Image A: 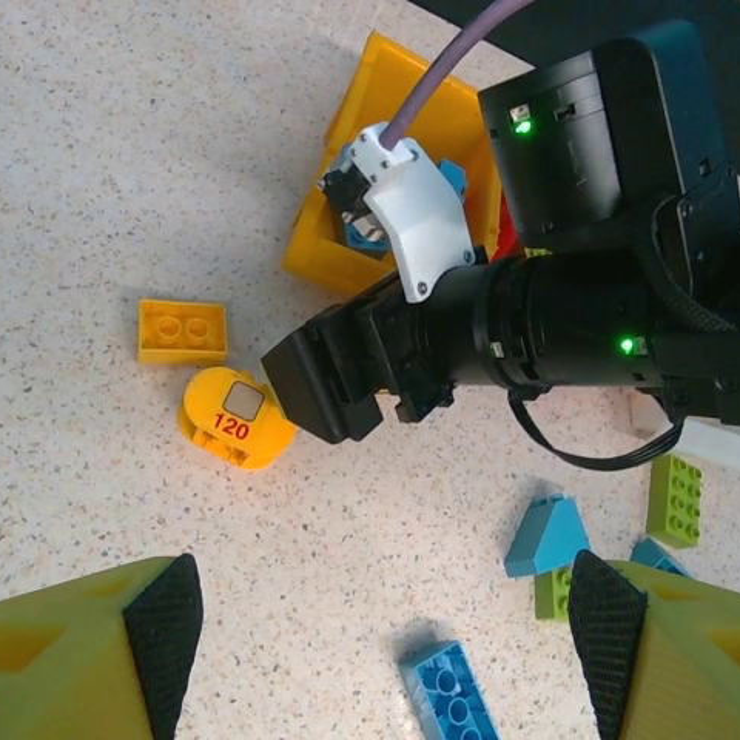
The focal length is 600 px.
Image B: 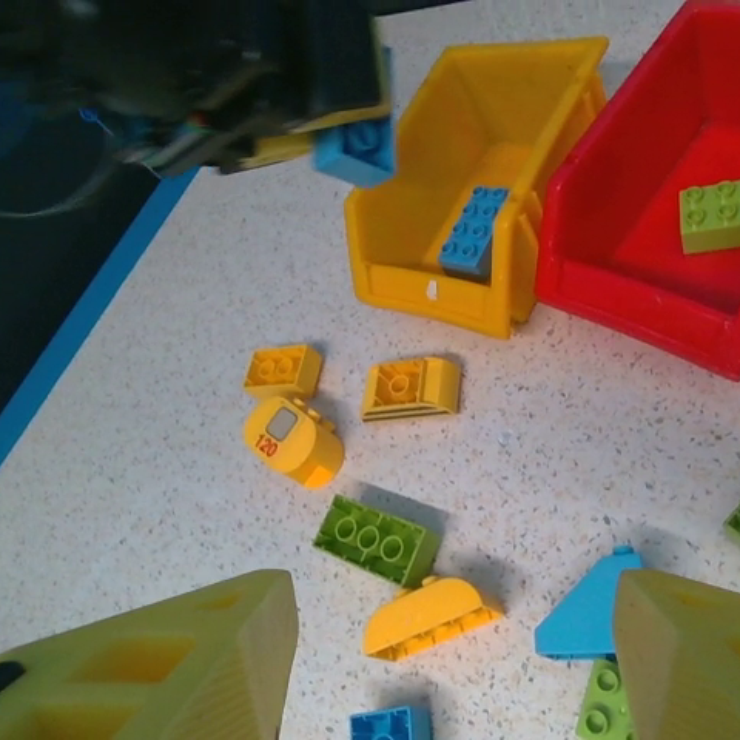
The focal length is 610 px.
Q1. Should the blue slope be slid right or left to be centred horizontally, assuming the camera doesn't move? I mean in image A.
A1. Left.

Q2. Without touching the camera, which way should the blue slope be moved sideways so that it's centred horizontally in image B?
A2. Left.

